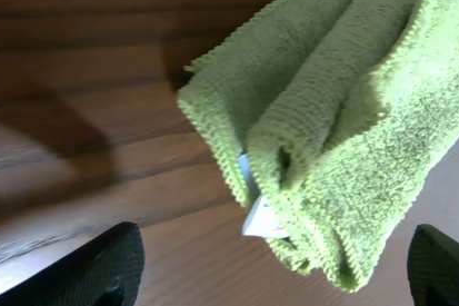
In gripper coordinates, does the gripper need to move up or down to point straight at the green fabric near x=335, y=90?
It's up.
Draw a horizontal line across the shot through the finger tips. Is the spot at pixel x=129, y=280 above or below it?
The spot at pixel x=129, y=280 appears below the finger tips in the shot.
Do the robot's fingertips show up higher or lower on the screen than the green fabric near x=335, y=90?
The robot's fingertips are lower in the photo.
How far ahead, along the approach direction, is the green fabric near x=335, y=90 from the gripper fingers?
1.0 in along the approach axis.
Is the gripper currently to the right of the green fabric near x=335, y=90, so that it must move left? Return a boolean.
False
